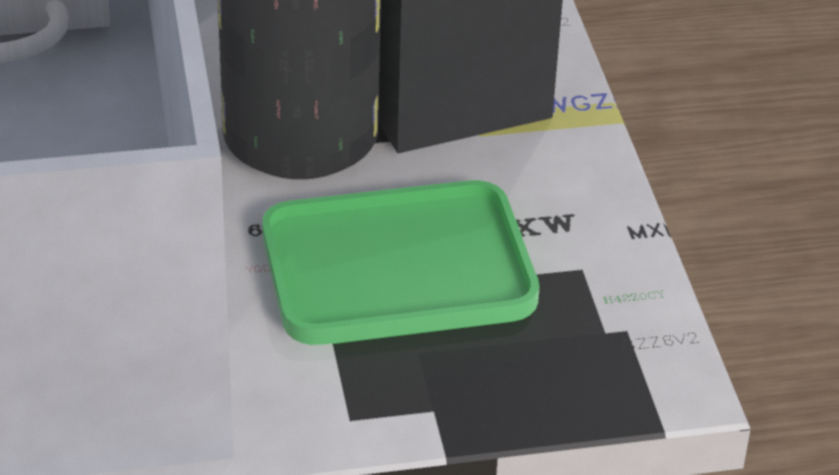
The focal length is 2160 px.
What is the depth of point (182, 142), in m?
0.96
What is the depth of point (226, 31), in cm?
104.9
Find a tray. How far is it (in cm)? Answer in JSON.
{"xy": [398, 262], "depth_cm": 104.2}
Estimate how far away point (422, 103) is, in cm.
109.4
